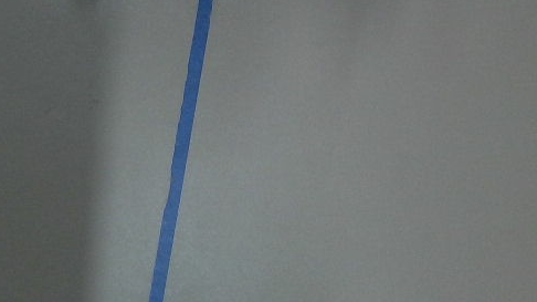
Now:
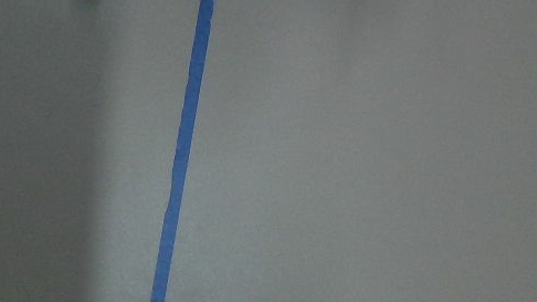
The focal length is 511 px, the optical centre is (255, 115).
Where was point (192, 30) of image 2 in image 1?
[192, 26]
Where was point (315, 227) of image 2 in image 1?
[315, 224]
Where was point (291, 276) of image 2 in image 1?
[290, 273]
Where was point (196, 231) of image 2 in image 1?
[195, 228]
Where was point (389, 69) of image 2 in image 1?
[389, 65]
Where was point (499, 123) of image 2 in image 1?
[500, 120]
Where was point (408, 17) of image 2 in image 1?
[408, 13]
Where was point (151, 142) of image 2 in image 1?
[150, 138]
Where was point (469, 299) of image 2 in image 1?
[469, 296]
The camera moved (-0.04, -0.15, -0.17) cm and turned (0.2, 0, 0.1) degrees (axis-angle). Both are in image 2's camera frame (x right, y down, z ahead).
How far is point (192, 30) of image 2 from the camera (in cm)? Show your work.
In image 1: (192, 26)
Lens distortion: small
Corrected for the turn = (192, 26) rotated by (-0.2, 0, -0.1) degrees = (192, 28)
Parallax in y = 28 - 30 = -2 px, too small to triangulate
Estimated depth ≈ 35.0 cm
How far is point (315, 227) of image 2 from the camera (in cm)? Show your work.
In image 1: (315, 224)
Lens distortion: small
Corrected for the turn = (315, 224) rotated by (-0.2, 0, -0.1) degrees = (315, 226)
Parallax in y = 226 - 227 = -1 px, too small to triangulate
Estimated depth ≈ 37.3 cm
